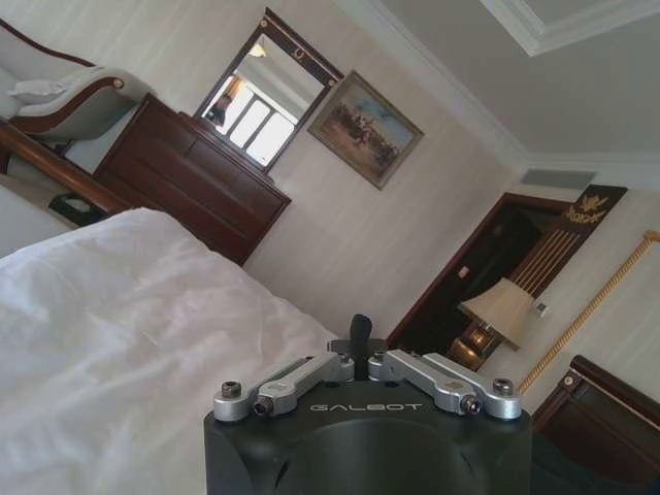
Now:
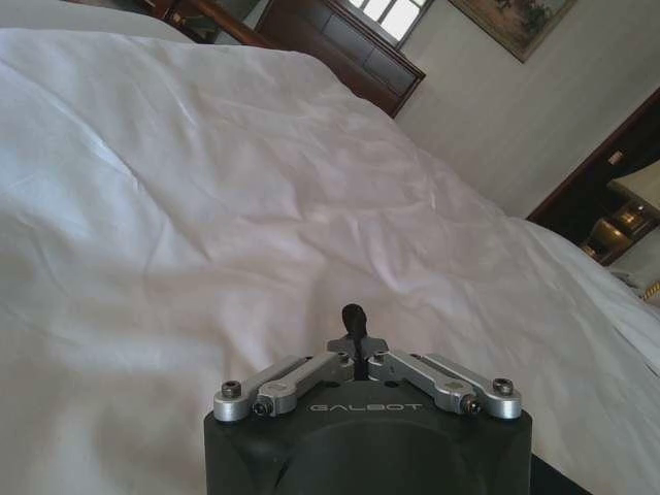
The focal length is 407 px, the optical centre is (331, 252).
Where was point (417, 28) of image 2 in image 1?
[282, 156]
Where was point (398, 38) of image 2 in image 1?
[264, 164]
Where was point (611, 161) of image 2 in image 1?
[460, 275]
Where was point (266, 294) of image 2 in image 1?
out of view
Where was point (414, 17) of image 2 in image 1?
[279, 146]
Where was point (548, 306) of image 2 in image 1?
out of view
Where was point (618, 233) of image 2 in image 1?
[471, 353]
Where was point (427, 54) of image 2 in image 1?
[293, 179]
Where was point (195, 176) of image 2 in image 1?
out of view
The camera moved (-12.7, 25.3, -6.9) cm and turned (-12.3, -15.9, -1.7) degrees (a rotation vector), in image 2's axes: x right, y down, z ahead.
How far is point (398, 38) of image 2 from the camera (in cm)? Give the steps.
In image 1: (264, 164)
Lens distortion: small
With the camera's turn undone = (264, 164) rotated by (12.3, 15.9, 1.7) degrees = (382, 67)
Disparity in y = 67 - 38 = 29 px
Pixels from centre = 67 - 252 = -185 px
Depth = (focal length × move down - pixels from centre × move ahead) / disparity = (407 × 25.3 - (-185) × (-6.9)) / 29 = (10297.1 - 1276.5) / 29 = 9020.6 / 29 = 311.1 cm
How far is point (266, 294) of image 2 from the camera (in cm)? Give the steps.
In image 1: out of view, so can't triangulate
Depth by eye ≈ 25.7 cm
